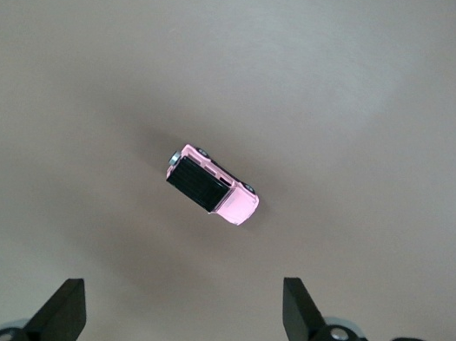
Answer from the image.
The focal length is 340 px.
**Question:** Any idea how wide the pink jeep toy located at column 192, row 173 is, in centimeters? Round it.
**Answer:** 6 centimeters

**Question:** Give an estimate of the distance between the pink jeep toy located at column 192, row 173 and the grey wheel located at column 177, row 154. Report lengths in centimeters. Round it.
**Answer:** 4 centimeters

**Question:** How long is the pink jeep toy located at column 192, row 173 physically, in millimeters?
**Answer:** 127 millimeters

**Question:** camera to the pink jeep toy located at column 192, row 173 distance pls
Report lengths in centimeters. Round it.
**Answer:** 41 centimeters

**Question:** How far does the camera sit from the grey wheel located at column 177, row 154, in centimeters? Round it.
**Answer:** 44 centimeters

